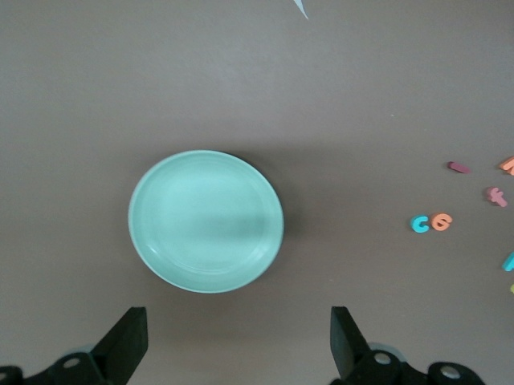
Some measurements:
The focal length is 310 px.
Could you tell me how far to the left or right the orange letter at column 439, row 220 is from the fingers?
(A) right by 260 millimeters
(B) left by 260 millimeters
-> A
